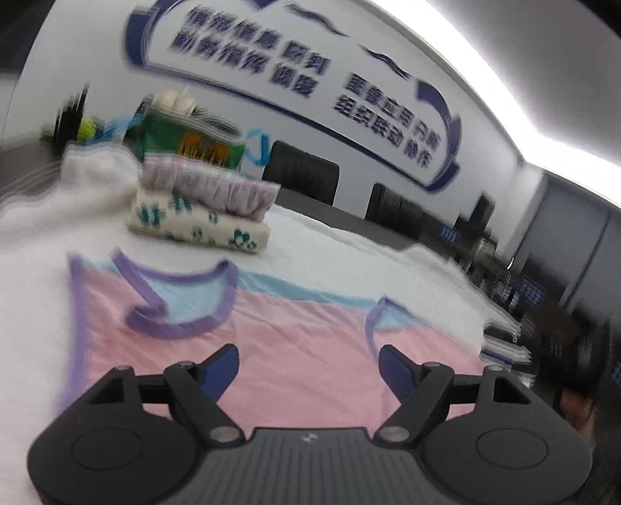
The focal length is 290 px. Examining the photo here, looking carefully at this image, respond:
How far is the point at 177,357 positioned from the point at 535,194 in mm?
5001

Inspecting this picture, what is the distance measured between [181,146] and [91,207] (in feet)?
1.265

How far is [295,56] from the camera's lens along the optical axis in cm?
201.9

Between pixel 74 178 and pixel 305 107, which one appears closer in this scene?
pixel 74 178

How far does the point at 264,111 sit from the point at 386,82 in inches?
51.42

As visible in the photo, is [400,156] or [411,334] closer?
[411,334]

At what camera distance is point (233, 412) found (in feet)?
0.520

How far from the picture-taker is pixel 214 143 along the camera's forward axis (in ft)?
1.935

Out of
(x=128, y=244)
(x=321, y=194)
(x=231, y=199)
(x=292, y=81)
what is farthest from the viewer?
(x=292, y=81)

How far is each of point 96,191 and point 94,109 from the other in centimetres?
247.2

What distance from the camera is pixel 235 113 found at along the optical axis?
2.163m

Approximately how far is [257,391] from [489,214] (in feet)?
15.272

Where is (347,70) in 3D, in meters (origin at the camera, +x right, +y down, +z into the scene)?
(0.354, -2.025, 2.217)

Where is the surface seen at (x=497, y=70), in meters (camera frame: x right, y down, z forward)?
(2.164, -2.435, 2.118)

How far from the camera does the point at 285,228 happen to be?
1.842 feet

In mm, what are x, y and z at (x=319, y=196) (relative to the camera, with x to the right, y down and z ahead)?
(58, -529, 1747)

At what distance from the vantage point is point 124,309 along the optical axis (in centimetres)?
18.2

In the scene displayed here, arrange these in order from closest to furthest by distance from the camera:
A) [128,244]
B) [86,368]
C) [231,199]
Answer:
1. [86,368]
2. [128,244]
3. [231,199]

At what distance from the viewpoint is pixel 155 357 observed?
0.535 feet

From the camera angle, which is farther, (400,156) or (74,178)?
(400,156)

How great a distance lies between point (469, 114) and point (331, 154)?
6.631 ft

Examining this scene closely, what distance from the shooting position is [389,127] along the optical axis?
266.5cm

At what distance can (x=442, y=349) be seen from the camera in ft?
1.234
